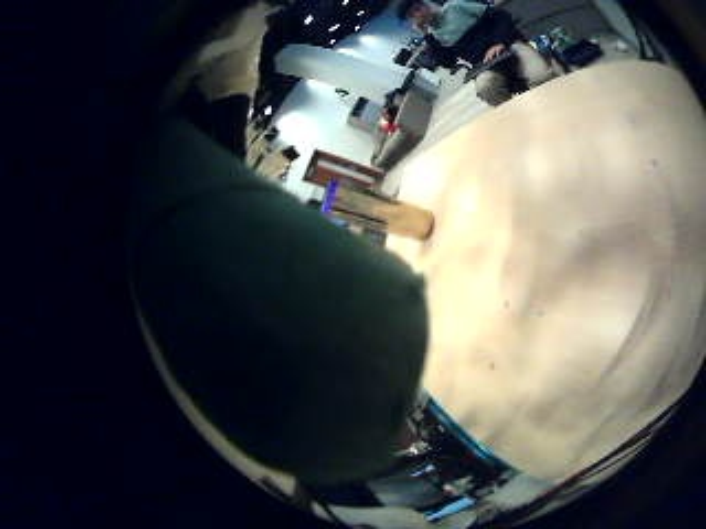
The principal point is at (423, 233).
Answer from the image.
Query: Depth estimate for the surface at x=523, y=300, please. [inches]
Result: That's 8.6 in.
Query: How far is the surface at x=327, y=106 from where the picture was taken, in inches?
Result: It's roughly 120.4 in from the lens.
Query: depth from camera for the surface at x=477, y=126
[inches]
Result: Its depth is about 16.4 in.
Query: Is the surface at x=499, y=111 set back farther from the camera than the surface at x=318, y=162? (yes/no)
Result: no
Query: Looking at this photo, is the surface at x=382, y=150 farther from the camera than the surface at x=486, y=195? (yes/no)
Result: yes
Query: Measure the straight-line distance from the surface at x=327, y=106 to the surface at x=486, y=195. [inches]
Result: Close to 187.6 in.
